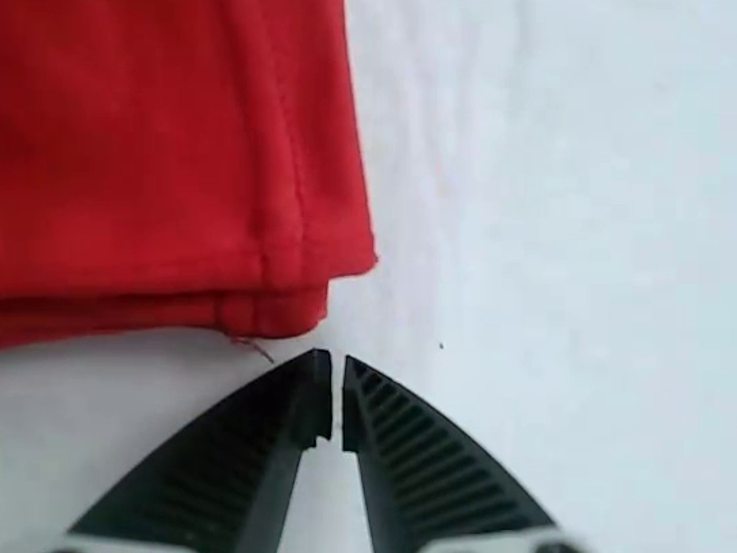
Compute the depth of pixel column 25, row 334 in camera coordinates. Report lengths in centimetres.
11.8 cm

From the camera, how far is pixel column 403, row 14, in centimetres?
12.6 cm

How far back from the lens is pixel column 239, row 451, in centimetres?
9.8 cm

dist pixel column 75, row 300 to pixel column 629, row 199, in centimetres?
11.8 cm

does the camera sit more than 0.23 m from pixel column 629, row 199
No

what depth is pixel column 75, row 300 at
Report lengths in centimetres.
11.8 cm

